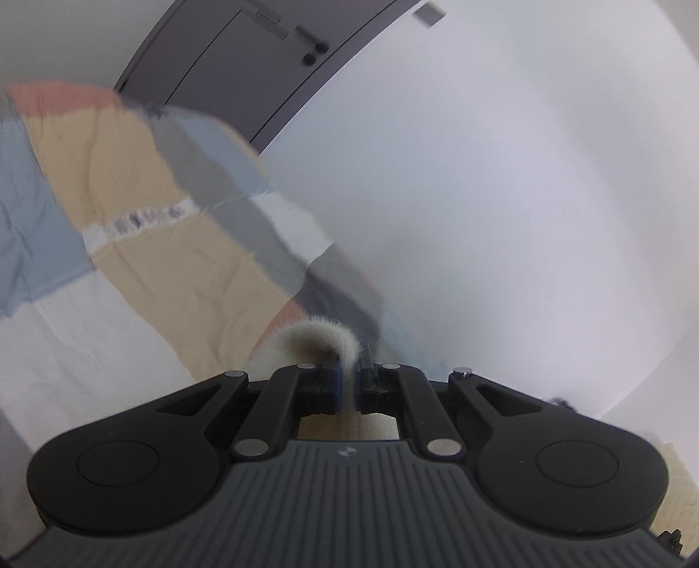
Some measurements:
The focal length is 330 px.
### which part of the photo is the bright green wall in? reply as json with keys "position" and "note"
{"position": "right side", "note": "the wall is white, not bright green"}

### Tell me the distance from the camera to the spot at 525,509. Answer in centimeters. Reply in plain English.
The distance between the lens and the spot at 525,509 is 4 cm.

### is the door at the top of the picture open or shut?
the door looks shut.

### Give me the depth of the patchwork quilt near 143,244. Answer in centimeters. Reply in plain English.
The camera is separated from the patchwork quilt near 143,244 by 31 cm.

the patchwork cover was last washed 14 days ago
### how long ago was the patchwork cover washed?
14 days ago

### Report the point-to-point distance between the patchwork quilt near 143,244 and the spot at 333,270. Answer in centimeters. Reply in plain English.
The estimated distance from the spot at 333,270 to the patchwork quilt near 143,244 is 41 cm.

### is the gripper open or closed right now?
nearly closed, on something fluffy

